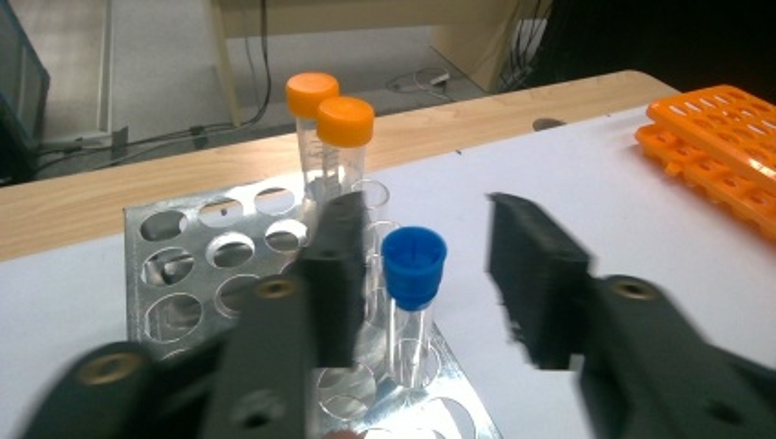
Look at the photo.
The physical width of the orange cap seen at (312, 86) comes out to 2.0 centimeters.
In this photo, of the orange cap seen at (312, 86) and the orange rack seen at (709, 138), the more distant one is the orange rack.
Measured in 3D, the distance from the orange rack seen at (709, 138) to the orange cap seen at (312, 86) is 33.7 centimeters.
